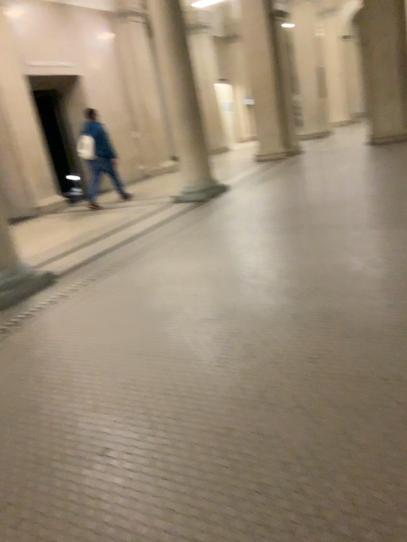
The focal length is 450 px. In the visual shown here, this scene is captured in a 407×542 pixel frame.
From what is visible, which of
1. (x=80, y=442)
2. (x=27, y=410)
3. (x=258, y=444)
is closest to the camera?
(x=258, y=444)

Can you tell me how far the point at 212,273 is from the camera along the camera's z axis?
366 cm

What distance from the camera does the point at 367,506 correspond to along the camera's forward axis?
54.9 inches

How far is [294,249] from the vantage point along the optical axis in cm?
383

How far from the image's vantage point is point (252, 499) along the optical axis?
1499mm

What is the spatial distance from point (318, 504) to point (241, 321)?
137cm

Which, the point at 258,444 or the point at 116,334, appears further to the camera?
the point at 116,334

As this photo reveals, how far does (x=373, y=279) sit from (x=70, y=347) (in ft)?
6.53

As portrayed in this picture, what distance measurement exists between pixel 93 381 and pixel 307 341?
1152 mm

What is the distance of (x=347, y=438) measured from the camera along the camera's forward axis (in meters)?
1.67

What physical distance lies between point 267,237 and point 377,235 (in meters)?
1.00

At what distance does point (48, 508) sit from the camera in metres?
1.62

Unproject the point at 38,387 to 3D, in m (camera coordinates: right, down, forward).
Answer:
(-0.89, 0.66, 2.45)

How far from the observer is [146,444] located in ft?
6.04

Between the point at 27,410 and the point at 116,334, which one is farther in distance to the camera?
the point at 116,334

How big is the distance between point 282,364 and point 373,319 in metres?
0.60

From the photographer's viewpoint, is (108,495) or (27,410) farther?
(27,410)

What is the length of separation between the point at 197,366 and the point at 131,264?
2.10 metres

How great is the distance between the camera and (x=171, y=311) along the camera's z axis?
308 cm

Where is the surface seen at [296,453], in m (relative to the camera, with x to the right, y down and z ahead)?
(0.34, 0.69, 1.65)

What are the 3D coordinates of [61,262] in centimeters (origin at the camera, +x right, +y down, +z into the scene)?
(-147, -3, 470)

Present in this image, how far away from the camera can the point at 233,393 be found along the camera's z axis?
2.07 m

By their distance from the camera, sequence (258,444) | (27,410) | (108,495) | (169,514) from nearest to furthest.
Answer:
(169,514)
(108,495)
(258,444)
(27,410)
